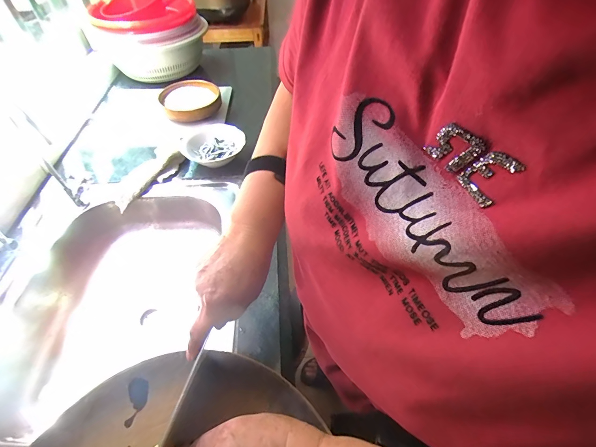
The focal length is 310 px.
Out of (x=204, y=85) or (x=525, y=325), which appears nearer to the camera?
(x=525, y=325)

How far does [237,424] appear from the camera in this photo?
0.278m

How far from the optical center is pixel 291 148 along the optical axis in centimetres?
28.3

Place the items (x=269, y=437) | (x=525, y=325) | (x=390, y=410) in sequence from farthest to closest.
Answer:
(x=269, y=437), (x=390, y=410), (x=525, y=325)

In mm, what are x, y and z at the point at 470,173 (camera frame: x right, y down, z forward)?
(83, -24, 150)

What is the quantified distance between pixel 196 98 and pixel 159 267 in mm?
471

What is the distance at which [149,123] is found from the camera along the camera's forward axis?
1043mm

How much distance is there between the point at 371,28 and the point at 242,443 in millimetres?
318

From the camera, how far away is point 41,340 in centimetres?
55.7

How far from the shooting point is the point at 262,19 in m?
1.559

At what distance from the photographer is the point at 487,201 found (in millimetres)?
143

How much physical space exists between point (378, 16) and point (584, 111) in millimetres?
106

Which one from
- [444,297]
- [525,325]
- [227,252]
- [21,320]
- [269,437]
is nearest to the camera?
[525,325]

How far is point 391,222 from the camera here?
18.5 cm

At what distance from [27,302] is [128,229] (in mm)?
216

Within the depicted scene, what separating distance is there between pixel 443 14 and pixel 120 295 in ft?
2.192

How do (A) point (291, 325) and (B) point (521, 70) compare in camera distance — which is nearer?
(B) point (521, 70)

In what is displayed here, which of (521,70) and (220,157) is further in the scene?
(220,157)

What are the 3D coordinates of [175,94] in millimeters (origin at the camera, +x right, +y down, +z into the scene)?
(-320, -337, 808)

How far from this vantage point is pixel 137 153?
75.2cm

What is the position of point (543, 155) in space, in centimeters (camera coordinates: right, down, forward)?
(9.6, -2.6, 12.1)

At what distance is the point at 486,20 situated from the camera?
4.83 inches

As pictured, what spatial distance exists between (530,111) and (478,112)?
19 millimetres
